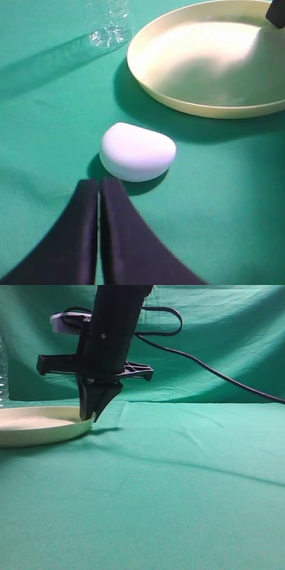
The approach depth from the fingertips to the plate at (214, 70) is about 25.6 centimetres.
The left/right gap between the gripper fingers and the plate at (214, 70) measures 11.5 centimetres to the right.
